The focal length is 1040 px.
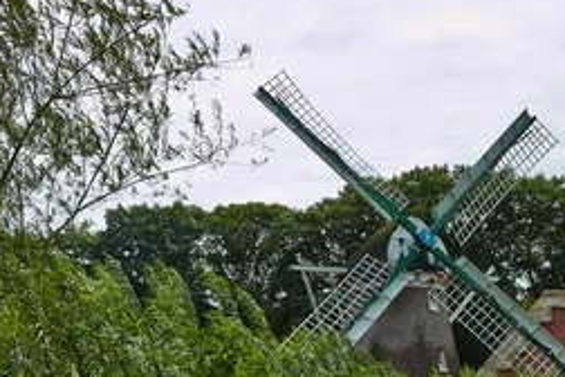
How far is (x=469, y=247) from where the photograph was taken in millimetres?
46218

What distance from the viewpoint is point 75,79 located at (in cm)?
692

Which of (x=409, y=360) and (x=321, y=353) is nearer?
(x=321, y=353)

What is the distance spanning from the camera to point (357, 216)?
143 feet

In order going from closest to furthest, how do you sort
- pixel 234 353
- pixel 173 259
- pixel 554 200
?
pixel 234 353
pixel 173 259
pixel 554 200

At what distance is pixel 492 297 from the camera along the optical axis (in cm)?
2493

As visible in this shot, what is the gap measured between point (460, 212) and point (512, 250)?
21284mm

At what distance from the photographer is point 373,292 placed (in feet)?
80.8

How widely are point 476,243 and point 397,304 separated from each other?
21.6 meters

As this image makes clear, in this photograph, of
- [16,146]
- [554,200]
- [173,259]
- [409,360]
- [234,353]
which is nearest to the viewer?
[16,146]

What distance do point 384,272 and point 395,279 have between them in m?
0.32

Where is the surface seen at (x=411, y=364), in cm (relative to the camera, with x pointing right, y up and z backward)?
(319, -437, -2565)

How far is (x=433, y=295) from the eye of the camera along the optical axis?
25522 mm

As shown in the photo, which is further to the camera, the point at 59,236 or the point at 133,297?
the point at 133,297

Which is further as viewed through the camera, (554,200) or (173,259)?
(554,200)

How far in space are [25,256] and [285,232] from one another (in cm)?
3707

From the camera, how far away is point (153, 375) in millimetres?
7192

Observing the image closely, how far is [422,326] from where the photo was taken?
85.5 ft

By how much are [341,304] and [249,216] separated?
21016 millimetres

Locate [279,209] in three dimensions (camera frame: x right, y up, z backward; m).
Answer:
(-0.16, -0.95, -45.64)

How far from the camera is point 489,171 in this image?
25858 mm

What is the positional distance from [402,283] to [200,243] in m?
19.0

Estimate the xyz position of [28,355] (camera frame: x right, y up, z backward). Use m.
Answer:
(-1.65, -1.08, -6.65)
